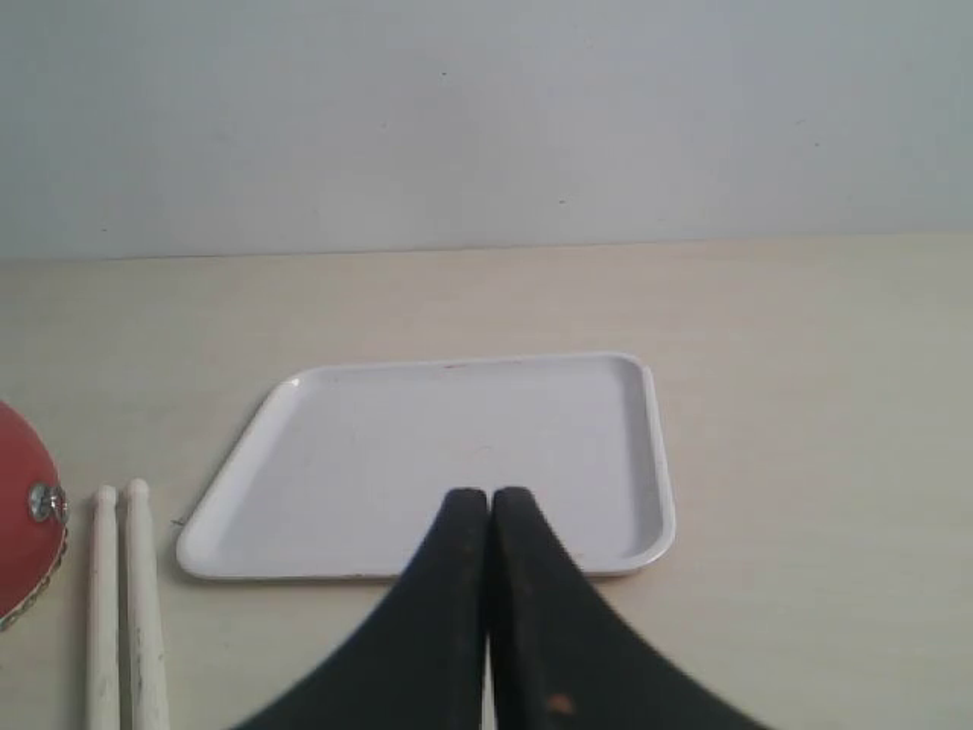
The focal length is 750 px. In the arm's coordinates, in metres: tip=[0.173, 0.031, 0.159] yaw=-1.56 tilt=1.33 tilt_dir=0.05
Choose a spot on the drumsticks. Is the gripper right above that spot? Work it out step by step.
Drumsticks: pixel (145, 612)
Going straight down, the gripper lands: below the picture
Offset right in the picture ≈ -0.200 m
Offset up in the picture ≈ 0.155 m
Picture right, in the arm's axes = (cos(yaw), sin(yaw)) = (cos(-1.56), sin(-1.56)) = (0.011, -1.000)
Picture up, in the arm's axes = (-sin(yaw), cos(yaw)) = (1.000, 0.011)
Move = offset right × picture right + offset up × picture up = -0.200 × (0.011, -1.000) + 0.155 × (1.000, 0.011) = (0.153, 0.202) m
Target = tip + move = (0.173, 0.031) + (0.153, 0.202) = (0.326, 0.233) m
Length of the move = √(0.153² + 0.202²) = 0.253 m
Lined up (within 0.02 m)? 0.253 ≥ 0.02, so no
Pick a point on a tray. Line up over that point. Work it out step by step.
Tray: pixel (274, 411)
Going straight down, the gripper lands: below the picture
Offset right in the picture ≈ -0.174 m
Offset up in the picture ≈ 0.312 m
Picture right, in the arm's axes = (cos(yaw), sin(yaw)) = (cos(-1.56), sin(-1.56)) = (0.011, -1.000)
Picture up, in the arm's axes = (-sin(yaw), cos(yaw)) = (1.000, 0.011)
Move = offset right × picture right + offset up × picture up = -0.174 × (0.011, -1.000) + 0.312 × (1.000, 0.011) = (0.310, 0.177) m
Target = tip + move = (0.173, 0.031) + (0.310, 0.177) = (0.483, 0.208) m
Length of the move = √(0.310² + 0.177²) = 0.357 m
Lined up before moving (within 0.02 m)? 0.357 ≥ 0.02, so no
